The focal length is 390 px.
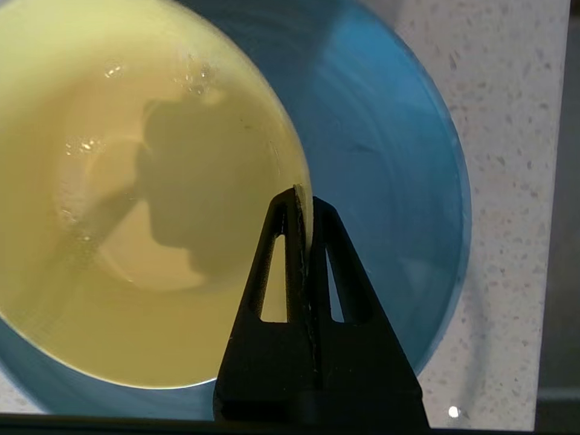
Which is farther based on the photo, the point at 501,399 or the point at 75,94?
the point at 501,399

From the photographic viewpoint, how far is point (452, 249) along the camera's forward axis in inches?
6.67

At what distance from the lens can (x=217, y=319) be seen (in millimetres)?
170

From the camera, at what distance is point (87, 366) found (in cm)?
15.8

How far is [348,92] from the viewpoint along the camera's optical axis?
165 mm

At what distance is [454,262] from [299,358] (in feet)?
0.373

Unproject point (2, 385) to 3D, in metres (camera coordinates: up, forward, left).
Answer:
(-0.082, 0.180, 0.139)

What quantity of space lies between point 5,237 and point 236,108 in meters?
0.108

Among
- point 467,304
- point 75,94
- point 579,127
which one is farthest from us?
point 579,127

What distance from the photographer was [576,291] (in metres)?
0.450

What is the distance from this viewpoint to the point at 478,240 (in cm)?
18.5

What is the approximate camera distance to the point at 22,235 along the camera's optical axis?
0.157 meters

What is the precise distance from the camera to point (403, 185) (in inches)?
6.71

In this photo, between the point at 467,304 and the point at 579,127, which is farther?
the point at 579,127

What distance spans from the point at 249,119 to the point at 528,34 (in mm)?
123

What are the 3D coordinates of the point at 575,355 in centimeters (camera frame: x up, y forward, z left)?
(-15.2, 45.4, -31.2)

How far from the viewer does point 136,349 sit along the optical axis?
0.165 metres

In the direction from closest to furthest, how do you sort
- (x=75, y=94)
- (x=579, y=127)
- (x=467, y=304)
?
(x=75, y=94)
(x=467, y=304)
(x=579, y=127)

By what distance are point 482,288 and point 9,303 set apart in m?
0.206

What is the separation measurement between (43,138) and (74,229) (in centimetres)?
4.1

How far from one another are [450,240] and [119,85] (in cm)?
14.8

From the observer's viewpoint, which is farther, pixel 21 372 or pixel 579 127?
pixel 579 127

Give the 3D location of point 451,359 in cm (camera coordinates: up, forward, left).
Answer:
(-6.8, 19.2, -7.6)
